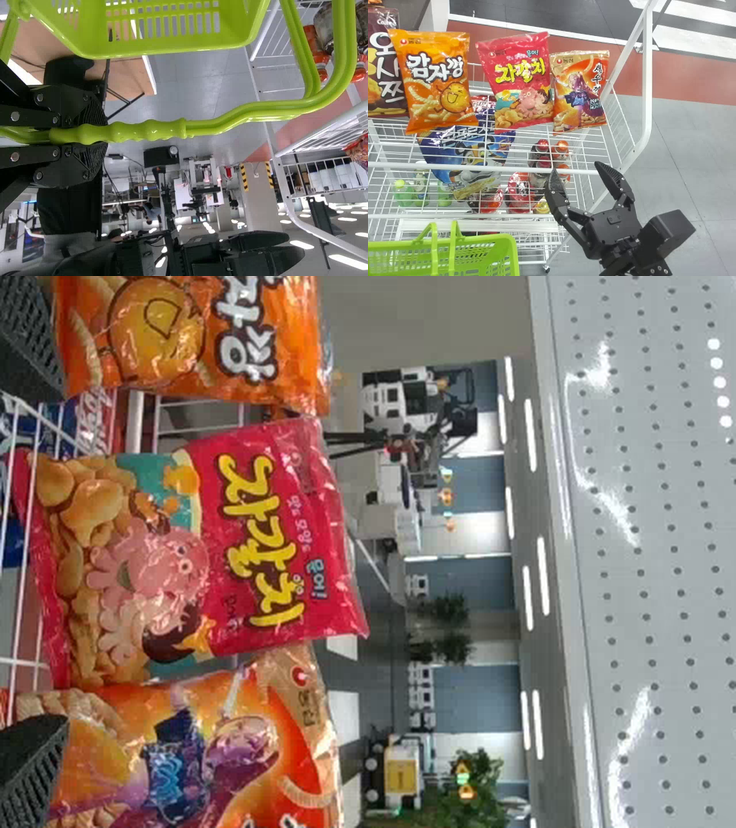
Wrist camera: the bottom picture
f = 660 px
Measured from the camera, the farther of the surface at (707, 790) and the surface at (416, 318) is the surface at (416, 318).
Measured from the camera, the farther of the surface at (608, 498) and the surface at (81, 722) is the surface at (608, 498).
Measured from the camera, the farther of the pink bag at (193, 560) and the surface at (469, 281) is the surface at (469, 281).
